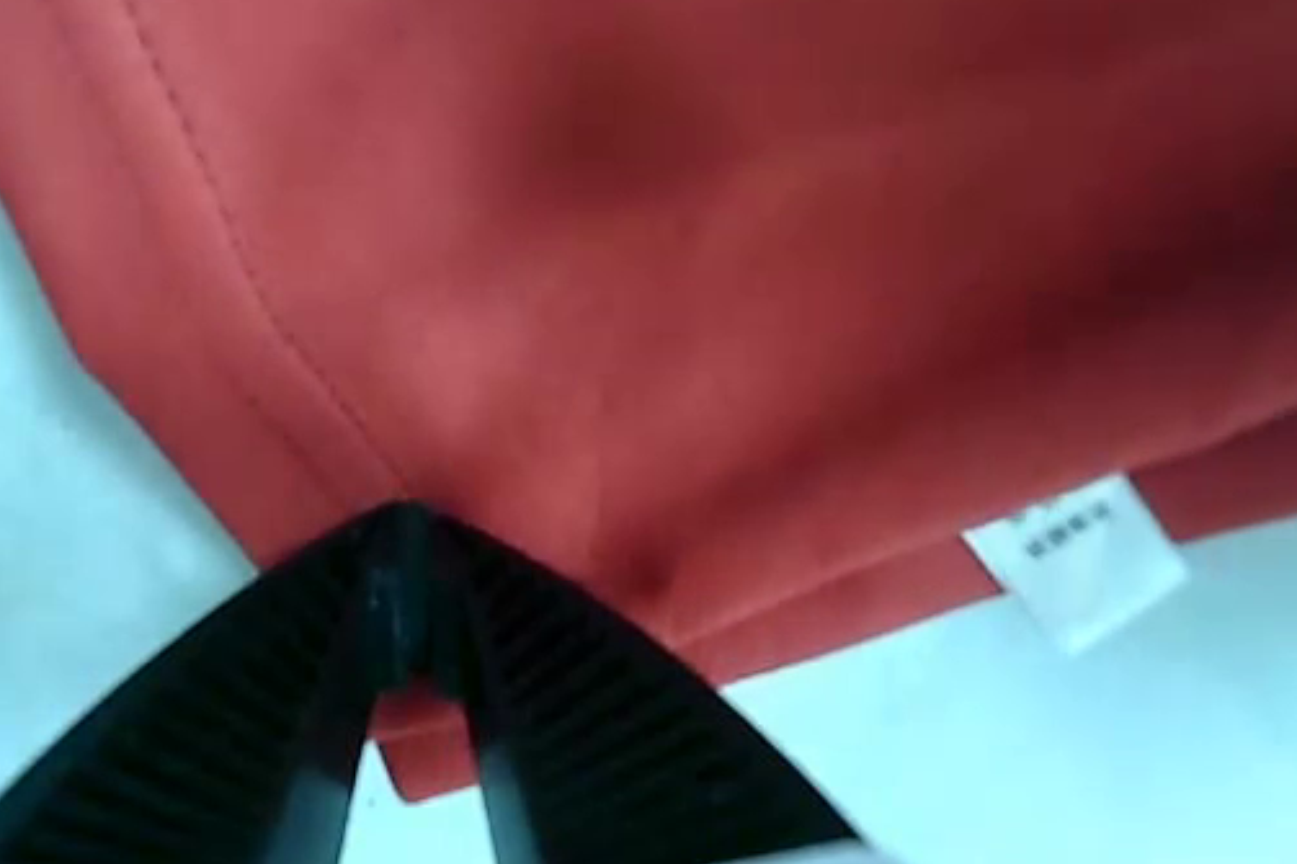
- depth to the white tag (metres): 0.124
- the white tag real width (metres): 0.016
